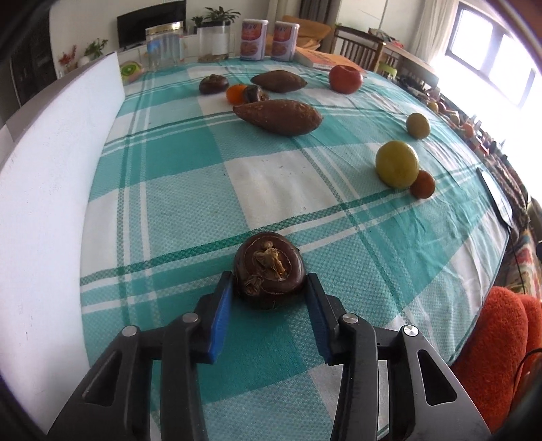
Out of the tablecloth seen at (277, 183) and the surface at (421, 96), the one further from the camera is the surface at (421, 96).
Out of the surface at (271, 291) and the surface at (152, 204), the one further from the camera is the surface at (152, 204).
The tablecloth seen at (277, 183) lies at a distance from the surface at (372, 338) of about 0.138 metres.
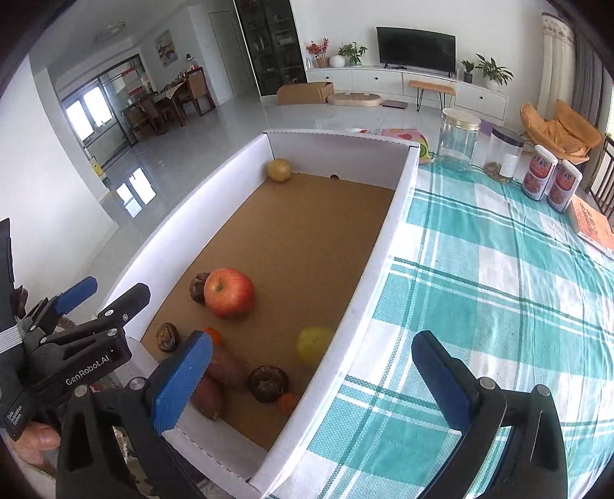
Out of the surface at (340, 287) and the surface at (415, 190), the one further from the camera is the surface at (415, 190).
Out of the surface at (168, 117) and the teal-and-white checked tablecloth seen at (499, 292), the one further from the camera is the surface at (168, 117).
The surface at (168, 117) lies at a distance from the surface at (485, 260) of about 4.754 metres.
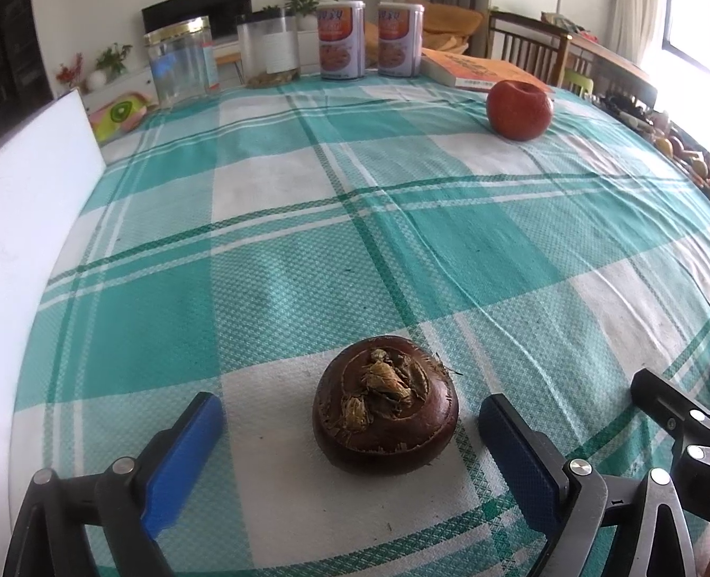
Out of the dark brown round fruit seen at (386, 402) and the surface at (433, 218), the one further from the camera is the surface at (433, 218).
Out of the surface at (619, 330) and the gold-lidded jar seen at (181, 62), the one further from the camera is the gold-lidded jar seen at (181, 62).
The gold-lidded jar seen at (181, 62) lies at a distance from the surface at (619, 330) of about 0.510 metres.
